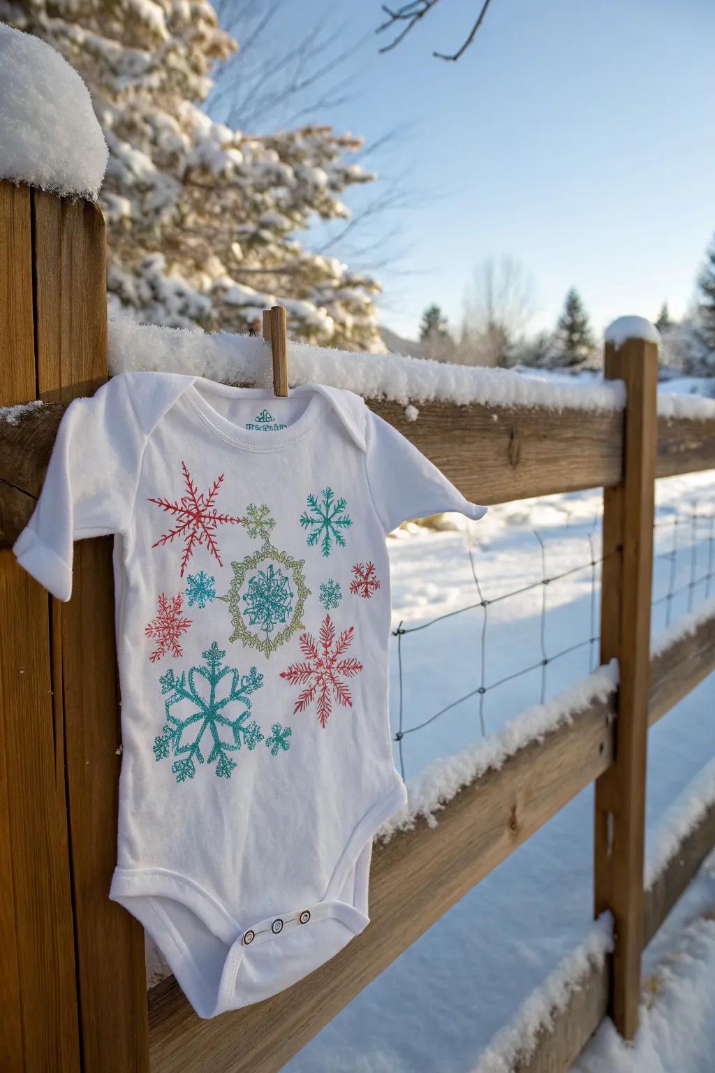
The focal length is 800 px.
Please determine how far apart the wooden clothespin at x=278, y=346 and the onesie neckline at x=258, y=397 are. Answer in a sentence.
The 3D distance between the wooden clothespin at x=278, y=346 and the onesie neckline at x=258, y=397 comes to 1.5 inches.
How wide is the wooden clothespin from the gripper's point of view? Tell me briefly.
In reality, the wooden clothespin is 0.5 inches wide.
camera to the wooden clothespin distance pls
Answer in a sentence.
As far as I can tell, the wooden clothespin is 21.7 inches from the camera.
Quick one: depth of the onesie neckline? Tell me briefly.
The onesie neckline sits 21.5 inches from the camera.
